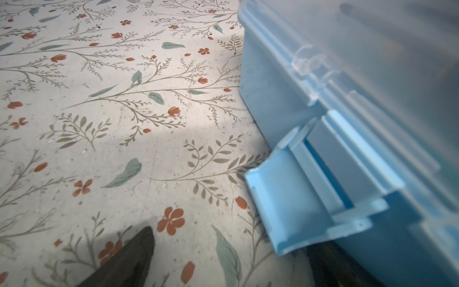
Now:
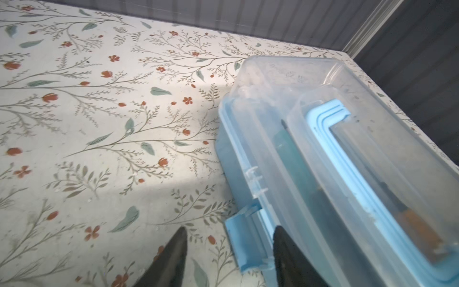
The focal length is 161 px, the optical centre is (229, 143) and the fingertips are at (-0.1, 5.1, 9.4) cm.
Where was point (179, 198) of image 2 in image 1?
[194, 150]
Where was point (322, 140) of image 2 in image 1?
out of view
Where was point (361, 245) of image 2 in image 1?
out of view
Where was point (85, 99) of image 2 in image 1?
[93, 57]
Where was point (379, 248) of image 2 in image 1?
out of view
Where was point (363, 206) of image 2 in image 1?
out of view
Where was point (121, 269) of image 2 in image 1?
[114, 235]
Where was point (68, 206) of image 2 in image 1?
[60, 158]
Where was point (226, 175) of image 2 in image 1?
[257, 122]
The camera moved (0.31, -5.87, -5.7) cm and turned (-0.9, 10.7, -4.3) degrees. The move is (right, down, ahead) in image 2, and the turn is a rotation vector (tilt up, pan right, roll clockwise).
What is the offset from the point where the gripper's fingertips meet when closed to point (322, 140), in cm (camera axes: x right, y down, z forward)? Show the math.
Same point in image 1: out of view, so can't triangulate
Estimated depth ≈ 11.0 cm
Right of the camera = (x - centre x) * depth / focal length = (322 - 229) * 11.0 / 161 = 6.4 cm
Down from the camera = (y - centre y) * depth / focal length = (140 - 143) * 11.0 / 161 = -0.2 cm
From the fingertips = (right, down, depth) - fingertips = (6.4, -0.2, 11.0) - (-0.1, 5.1, 9.4) = (6.5, -5.3, 1.6) cm
Is that point where the fingertips would close? no
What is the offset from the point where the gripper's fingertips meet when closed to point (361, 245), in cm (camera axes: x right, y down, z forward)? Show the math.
Same point in image 1: out of view, so can't triangulate
Estimated depth ≈ 8.8 cm
Right of the camera ≈ 7.2 cm
Down from the camera ≈ 5.2 cm
From the fingertips = (right, down, depth) - fingertips = (7.2, 5.2, 8.8) - (-0.1, 5.1, 9.4) = (7.3, 0.1, -0.6) cm
Is that point where the fingertips would close? no
